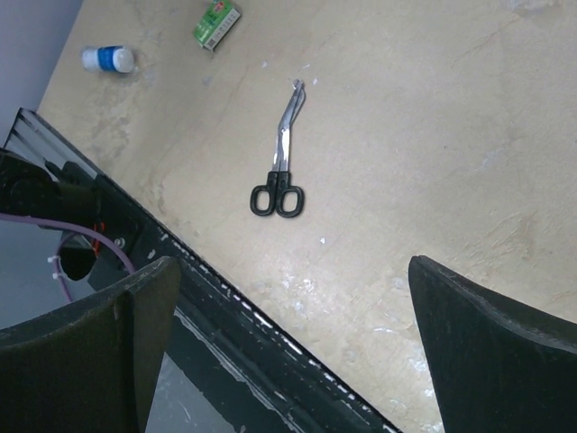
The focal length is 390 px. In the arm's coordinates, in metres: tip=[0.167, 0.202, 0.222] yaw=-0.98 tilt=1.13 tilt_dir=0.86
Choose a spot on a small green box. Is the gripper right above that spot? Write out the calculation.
Small green box: at (212, 27)
Spot straight below the gripper: (419, 275)
Gap right in the image ≈ -0.216 m
Gap up in the image ≈ 0.290 m
Image right, in the arm's axes = (cos(yaw), sin(yaw)) = (cos(-0.98), sin(-0.98)) = (0.557, -0.830)
Image up, in the arm's axes = (-sin(yaw), cos(yaw)) = (0.830, 0.557)
Move = gap right × image right + gap up × image up = -0.216 × (0.557, -0.830) + 0.290 × (0.830, 0.557) = (0.120, 0.341) m
New position = tip + move = (0.167, 0.202) + (0.120, 0.341) = (0.287, 0.543) m
Length of the move = √(0.120² + 0.341²) = 0.361 m
Lined up (within 0.02 m)? 0.361 ≥ 0.02, so no
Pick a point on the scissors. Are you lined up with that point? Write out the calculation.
Scissors: at (278, 187)
Spot straight below the gripper: (419, 275)
Gap right in the image ≈ -0.138 m
Gap up in the image ≈ 0.092 m
Image right, in the arm's axes = (cos(yaw), sin(yaw)) = (cos(-0.98), sin(-0.98)) = (0.557, -0.830)
Image up, in the arm's axes = (-sin(yaw), cos(yaw)) = (0.830, 0.557)
Move = gap right × image right + gap up × image up = -0.138 × (0.557, -0.830) + 0.092 × (0.830, 0.557) = (-0.001, 0.166) m
New position = tip + move = (0.167, 0.202) + (-0.001, 0.166) = (0.166, 0.368) m
Length of the move = √((-0.001)² + 0.166²) = 0.166 m
Lined up (within 0.02 m)? 0.166 ≥ 0.02, so no
